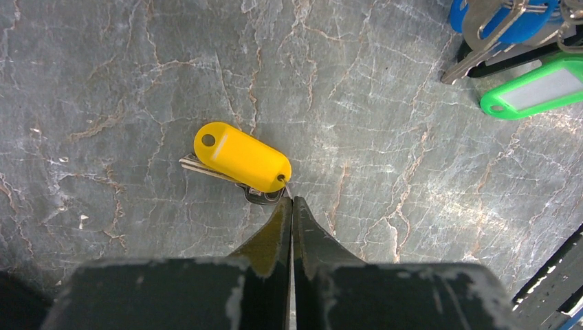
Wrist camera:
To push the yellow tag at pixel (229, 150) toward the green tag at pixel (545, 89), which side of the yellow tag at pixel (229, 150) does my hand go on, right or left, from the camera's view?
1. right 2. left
2. left

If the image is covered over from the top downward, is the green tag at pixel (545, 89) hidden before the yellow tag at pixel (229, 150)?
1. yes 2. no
1. yes

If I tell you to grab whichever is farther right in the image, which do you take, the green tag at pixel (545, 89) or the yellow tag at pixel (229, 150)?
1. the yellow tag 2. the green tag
2. the green tag

